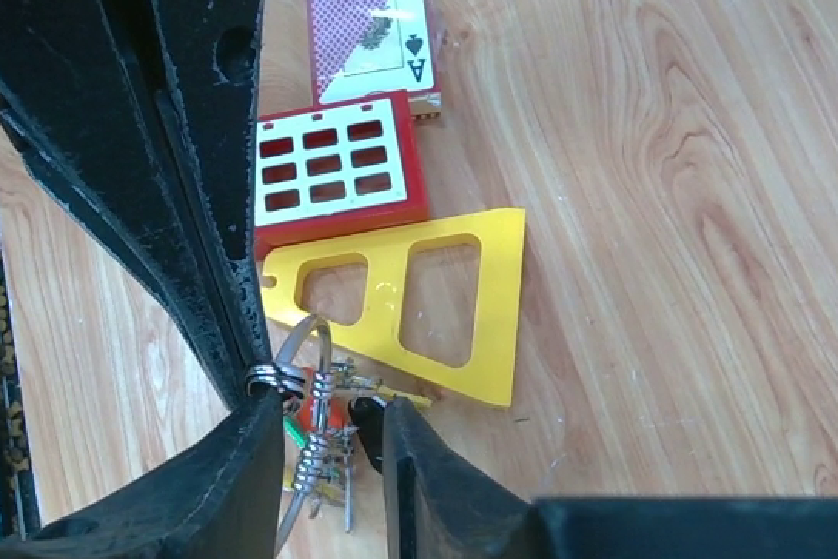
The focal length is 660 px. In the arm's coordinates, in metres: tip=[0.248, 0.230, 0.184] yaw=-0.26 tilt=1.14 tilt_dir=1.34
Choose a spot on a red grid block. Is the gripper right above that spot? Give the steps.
Red grid block: at (338, 173)
Spot straight below the gripper: (377, 456)
Error right in the image ≈ -0.015 m
Error up in the image ≈ 0.130 m
Image right, in the arm's axes = (cos(yaw), sin(yaw)) = (cos(-0.26), sin(-0.26)) = (0.966, -0.257)
Image up, in the arm's axes = (-sin(yaw), cos(yaw)) = (0.257, 0.966)
Move = error right * image right + error up * image up = -0.015 * (0.966, -0.257) + 0.130 * (0.257, 0.966) = (0.019, 0.129) m
New position = tip + move = (0.248, 0.230) + (0.019, 0.129) = (0.267, 0.359) m
Length of the move = sqrt(0.019^2 + 0.129^2) = 0.130 m
Lined up (within 0.02 m)? 0.130 >= 0.02, so no
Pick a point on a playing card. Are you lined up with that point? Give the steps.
Playing card: at (367, 22)
Spot straight below the gripper: (377, 456)
Error right in the image ≈ -0.001 m
Error up in the image ≈ 0.222 m
Image right, in the arm's axes = (cos(yaw), sin(yaw)) = (cos(-0.26), sin(-0.26)) = (0.966, -0.257)
Image up, in the arm's axes = (-sin(yaw), cos(yaw)) = (0.257, 0.966)
Move = error right * image right + error up * image up = -0.001 * (0.966, -0.257) + 0.222 * (0.257, 0.966) = (0.056, 0.215) m
New position = tip + move = (0.248, 0.230) + (0.056, 0.215) = (0.304, 0.445) m
Length of the move = sqrt(0.056^2 + 0.215^2) = 0.222 m
Lined up (within 0.02 m)? 0.222 >= 0.02, so no
